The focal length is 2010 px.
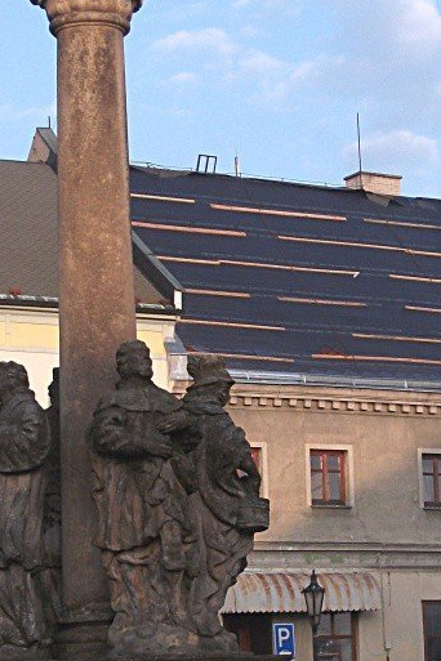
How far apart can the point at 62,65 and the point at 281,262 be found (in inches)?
1244

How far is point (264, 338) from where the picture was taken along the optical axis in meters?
39.6

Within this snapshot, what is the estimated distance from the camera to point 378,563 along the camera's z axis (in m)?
38.6

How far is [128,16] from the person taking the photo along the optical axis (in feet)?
36.6

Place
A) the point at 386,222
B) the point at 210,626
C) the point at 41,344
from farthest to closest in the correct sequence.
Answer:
the point at 386,222 → the point at 41,344 → the point at 210,626

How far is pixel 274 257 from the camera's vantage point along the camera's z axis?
42.6 meters

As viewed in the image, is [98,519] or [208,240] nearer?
[98,519]

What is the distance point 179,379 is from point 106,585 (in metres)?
26.7

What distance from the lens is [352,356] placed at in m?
40.0

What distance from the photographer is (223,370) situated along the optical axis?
1102cm

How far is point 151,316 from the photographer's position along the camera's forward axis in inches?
1475

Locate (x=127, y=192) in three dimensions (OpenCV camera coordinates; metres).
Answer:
(-0.51, -0.75, 10.92)

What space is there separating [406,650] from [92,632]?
2927cm

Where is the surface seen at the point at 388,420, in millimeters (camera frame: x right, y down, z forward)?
(3319, 1780, 39475)

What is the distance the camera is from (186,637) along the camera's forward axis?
9.84 meters

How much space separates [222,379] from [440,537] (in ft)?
95.2

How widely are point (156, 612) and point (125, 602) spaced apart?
0.16m

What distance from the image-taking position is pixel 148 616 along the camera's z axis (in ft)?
32.4

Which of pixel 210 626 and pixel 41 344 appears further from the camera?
pixel 41 344

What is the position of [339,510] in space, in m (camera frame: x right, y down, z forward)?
(2.29, 3.47, 38.44)

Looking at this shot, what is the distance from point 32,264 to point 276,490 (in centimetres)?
623

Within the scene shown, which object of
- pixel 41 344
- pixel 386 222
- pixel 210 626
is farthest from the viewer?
pixel 386 222

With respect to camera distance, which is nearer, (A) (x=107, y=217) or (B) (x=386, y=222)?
(A) (x=107, y=217)
